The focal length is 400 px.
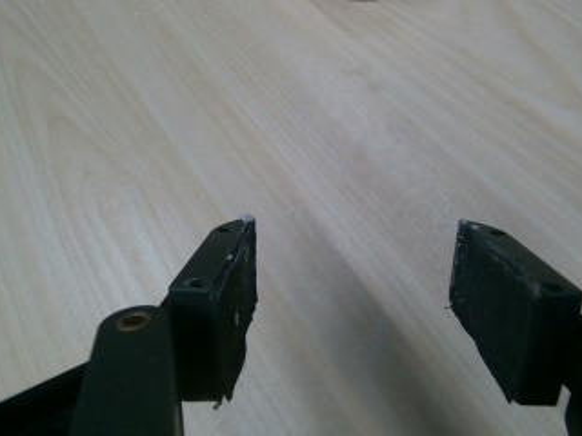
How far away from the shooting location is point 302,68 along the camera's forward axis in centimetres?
17.0

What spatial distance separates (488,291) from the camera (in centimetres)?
8.0

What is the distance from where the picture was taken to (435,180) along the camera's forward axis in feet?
0.470

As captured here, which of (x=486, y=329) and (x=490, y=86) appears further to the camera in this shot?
(x=490, y=86)

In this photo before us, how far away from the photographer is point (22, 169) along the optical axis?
0.180 m

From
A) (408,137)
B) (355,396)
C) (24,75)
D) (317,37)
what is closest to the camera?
(355,396)

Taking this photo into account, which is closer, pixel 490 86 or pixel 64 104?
pixel 490 86

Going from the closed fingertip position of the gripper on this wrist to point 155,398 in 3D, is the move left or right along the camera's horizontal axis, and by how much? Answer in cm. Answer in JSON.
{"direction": "left", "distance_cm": 3.3}

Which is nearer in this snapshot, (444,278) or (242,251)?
(242,251)

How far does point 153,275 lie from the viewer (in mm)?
152

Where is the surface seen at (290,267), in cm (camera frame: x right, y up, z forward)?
(0.0, -1.8, 14.4)

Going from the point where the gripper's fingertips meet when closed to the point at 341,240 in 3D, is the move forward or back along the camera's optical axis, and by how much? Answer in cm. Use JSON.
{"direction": "forward", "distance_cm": 3.2}

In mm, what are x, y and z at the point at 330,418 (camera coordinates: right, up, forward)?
(13, -64, 125)

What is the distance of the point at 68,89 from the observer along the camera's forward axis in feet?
0.627

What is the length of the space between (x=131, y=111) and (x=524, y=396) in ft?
0.581

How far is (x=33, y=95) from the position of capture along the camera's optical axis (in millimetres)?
194

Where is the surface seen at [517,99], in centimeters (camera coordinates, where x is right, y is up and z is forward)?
(8.9, 4.7, 14.8)

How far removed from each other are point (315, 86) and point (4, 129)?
14.5cm

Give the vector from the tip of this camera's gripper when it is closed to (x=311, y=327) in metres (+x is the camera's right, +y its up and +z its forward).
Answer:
(-0.009, -0.031, 0.024)

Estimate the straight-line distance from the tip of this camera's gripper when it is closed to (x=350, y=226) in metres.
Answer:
0.033

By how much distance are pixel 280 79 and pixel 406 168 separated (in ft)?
0.221

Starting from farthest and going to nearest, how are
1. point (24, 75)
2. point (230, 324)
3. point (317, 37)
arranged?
point (24, 75) > point (317, 37) > point (230, 324)

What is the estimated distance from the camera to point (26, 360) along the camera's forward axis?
0.150 metres

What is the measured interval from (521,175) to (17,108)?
222 millimetres

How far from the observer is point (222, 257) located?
0.265 feet

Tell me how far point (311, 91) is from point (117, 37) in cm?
10.4

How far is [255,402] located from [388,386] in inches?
1.72
